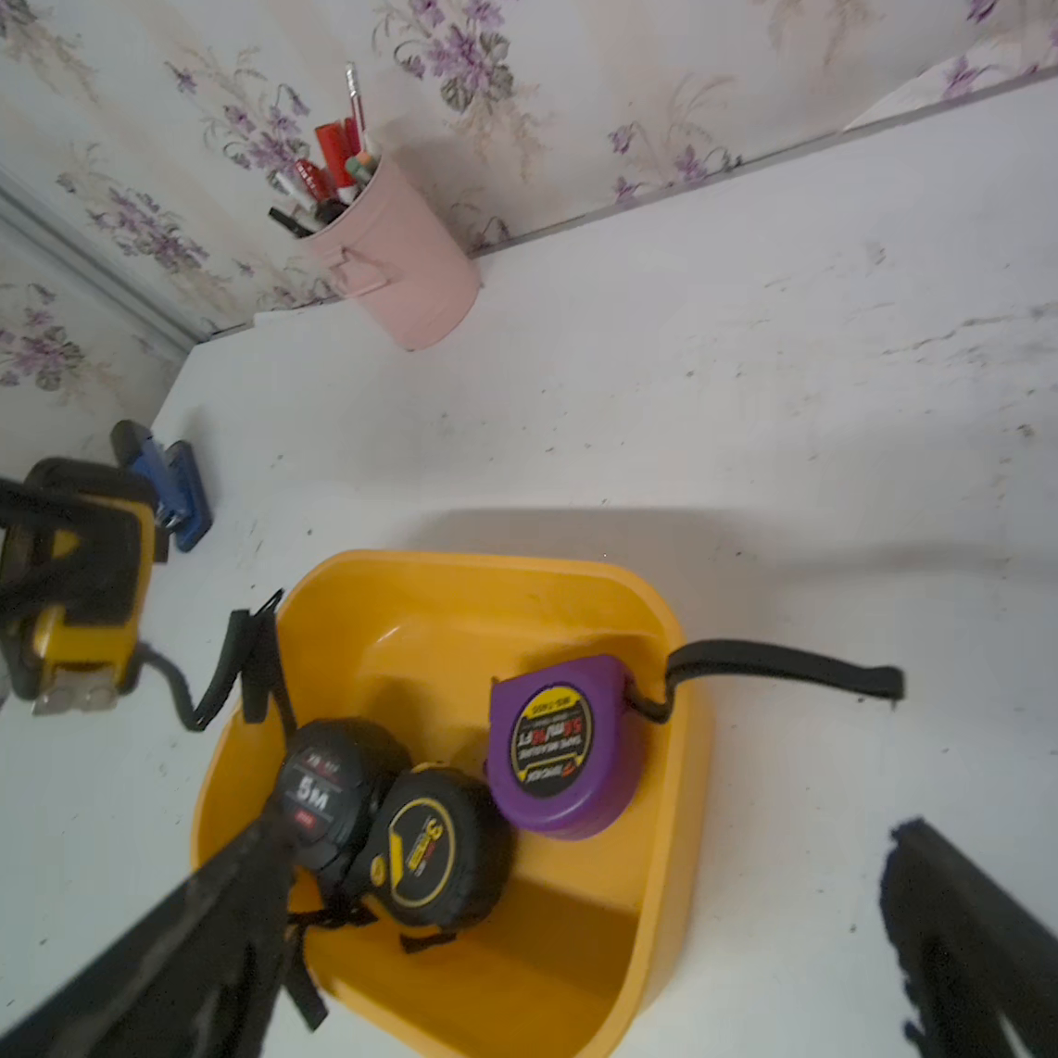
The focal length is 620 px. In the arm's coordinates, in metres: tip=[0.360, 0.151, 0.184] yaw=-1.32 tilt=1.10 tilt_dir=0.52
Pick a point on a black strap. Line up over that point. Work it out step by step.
Black strap: at (708, 658)
Where the gripper would land: (802, 898)
Error right in the picture ≈ -0.003 m
Error up in the picture ≈ 0.060 m
Picture right, in the arm's axes = (cos(yaw), sin(yaw)) = (cos(-1.32), sin(-1.32)) = (0.248, -0.969)
Picture up, in the arm's axes = (-sin(yaw), cos(yaw)) = (0.969, 0.248)
Move = error right * picture right + error up * picture up = -0.003 * (0.248, -0.969) + 0.060 * (0.969, 0.248) = (0.057, 0.018) m
Goal = tip + move = (0.360, 0.151) + (0.057, 0.018) = (0.417, 0.169) m
Length of the move = sqrt(0.057^2 + 0.018^2) = 0.060 m
Lined up to begin with (within 0.02 m)? 0.060 >= 0.02, so no
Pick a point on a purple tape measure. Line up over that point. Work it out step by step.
Purple tape measure: at (565, 716)
Where the gripper would land: (802, 898)
Error right in the picture ≈ -0.080 m
Error up in the picture ≈ 0.061 m
Picture right, in the arm's axes = (cos(yaw), sin(yaw)) = (cos(-1.32), sin(-1.32)) = (0.248, -0.969)
Picture up, in the arm's axes = (-sin(yaw), cos(yaw)) = (0.969, 0.248)
Move = error right * picture right + error up * picture up = -0.080 * (0.248, -0.969) + 0.061 * (0.969, 0.248) = (0.039, 0.093) m
Goal = tip + move = (0.360, 0.151) + (0.039, 0.093) = (0.399, 0.244) m
Length of the move = sqrt(0.039^2 + 0.093^2) = 0.101 m
Lined up to begin with (within 0.02 m)? 0.101 >= 0.02, so no
